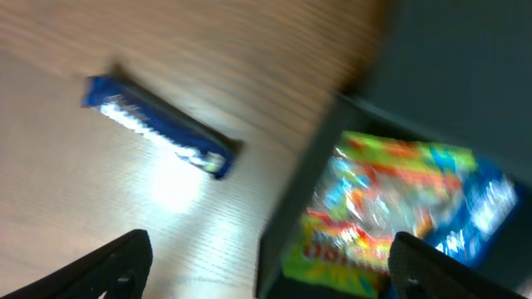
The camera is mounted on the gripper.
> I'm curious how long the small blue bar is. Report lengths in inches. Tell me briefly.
Maybe 5.5 inches.
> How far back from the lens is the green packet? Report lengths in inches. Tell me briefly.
10.2 inches or so.
